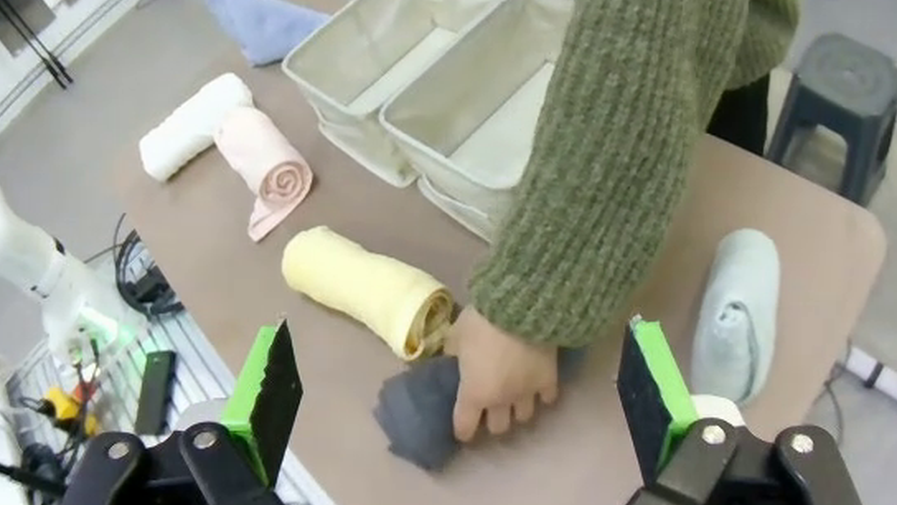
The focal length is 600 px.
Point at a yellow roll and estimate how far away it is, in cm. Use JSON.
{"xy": [406, 307], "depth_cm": 57.3}
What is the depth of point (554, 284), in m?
0.423
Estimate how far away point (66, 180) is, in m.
2.737
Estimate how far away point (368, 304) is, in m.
0.602
